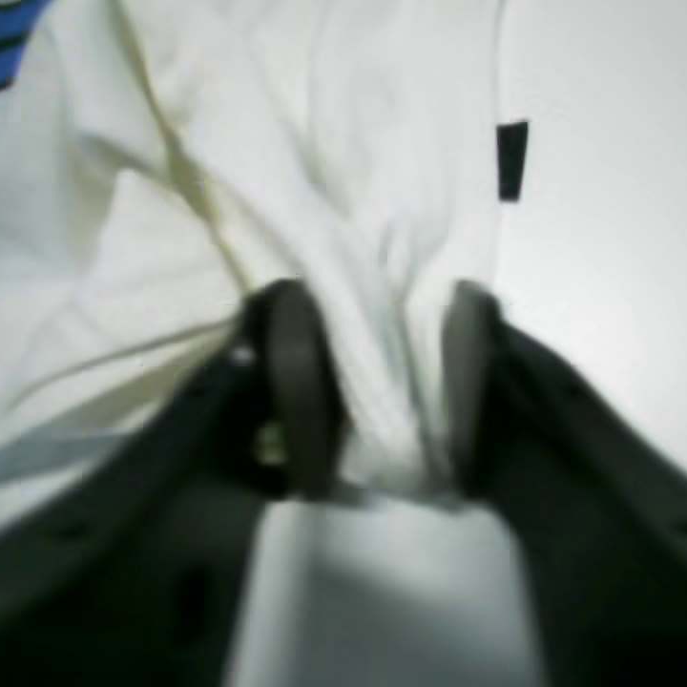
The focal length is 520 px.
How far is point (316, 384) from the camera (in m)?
0.091
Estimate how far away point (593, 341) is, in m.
0.112
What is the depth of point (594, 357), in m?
0.112
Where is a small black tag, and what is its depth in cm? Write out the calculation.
Position in the image: (512, 132)
Edges: (512, 123), (512, 201)
Apparent size = 201 - 123 = 78 px
Real size ≈ 1.8 cm
Distance from the camera = focal length × real size / apparent size = 520 × 1.8 / 78 = 12.0 cm
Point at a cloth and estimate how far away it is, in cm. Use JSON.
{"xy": [232, 144], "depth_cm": 11.3}
